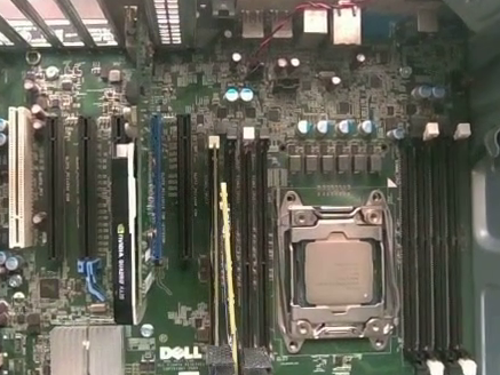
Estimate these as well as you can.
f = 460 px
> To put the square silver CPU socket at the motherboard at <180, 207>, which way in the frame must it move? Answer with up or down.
Up
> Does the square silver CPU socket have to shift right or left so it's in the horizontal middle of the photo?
Left
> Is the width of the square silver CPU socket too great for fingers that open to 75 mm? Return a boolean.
False
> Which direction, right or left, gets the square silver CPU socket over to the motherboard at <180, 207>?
Left
